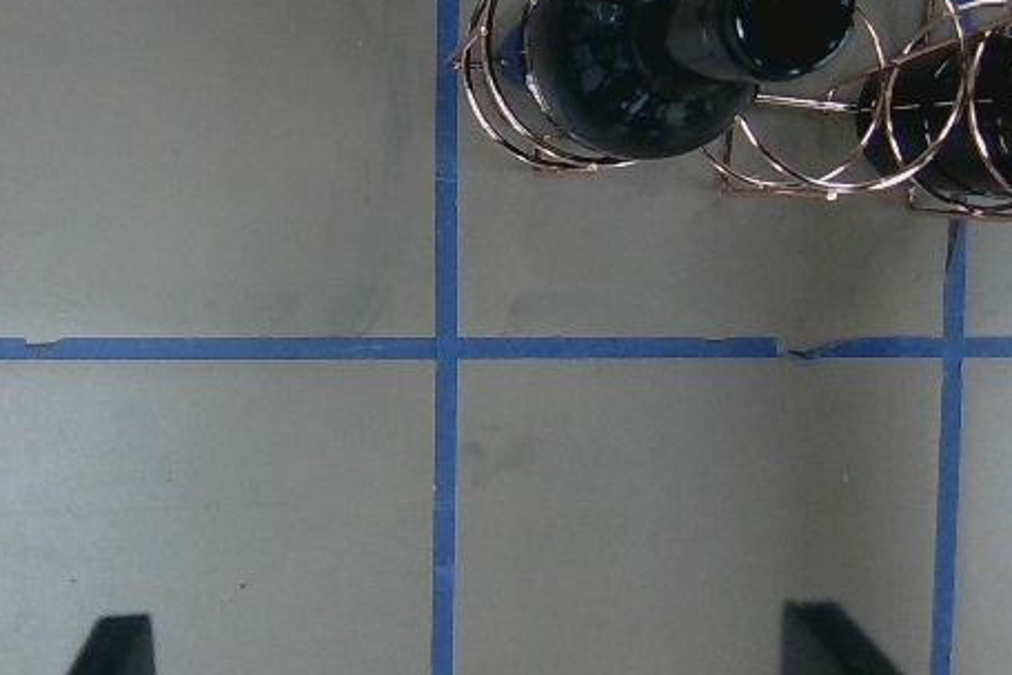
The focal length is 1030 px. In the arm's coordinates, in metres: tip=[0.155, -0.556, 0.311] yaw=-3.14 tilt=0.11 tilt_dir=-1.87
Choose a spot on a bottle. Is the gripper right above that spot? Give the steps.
Bottle: pixel (642, 45)
Where the gripper would land: (392, 386)
Error right in the picture ≈ 0.062 m
Error up in the picture ≈ 0.115 m
Picture right, in the arm's axes = (cos(yaw), sin(yaw)) = (cos(-3.14), sin(-3.14)) = (-1.000, -0.002)
Picture up, in the arm's axes = (-sin(yaw), cos(yaw)) = (0.002, -1.000)
Move = error right × picture right + error up × picture up = 0.062 × (-1.000, -0.002) + 0.115 × (0.002, -1.000) = (-0.062, -0.115) m
New position = tip + move = (0.155, -0.556) + (-0.062, -0.115) = (0.093, -0.671) m
Length of the move = √((-0.062)² + (-0.115)²) = 0.131 m
Lined up (within 0.02 m)? 0.131 ≥ 0.02, so no
